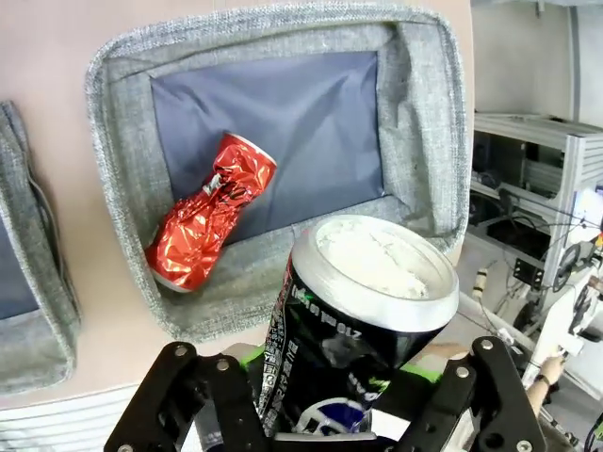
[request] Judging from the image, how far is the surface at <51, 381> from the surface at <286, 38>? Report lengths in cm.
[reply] 34.2
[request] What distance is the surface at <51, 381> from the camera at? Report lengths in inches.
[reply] 8.0
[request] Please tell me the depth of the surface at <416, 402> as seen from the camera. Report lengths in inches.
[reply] 3.8
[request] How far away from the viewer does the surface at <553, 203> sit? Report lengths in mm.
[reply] 1070
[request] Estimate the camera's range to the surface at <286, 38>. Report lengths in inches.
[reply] 9.8
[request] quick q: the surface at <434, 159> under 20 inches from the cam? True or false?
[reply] True.
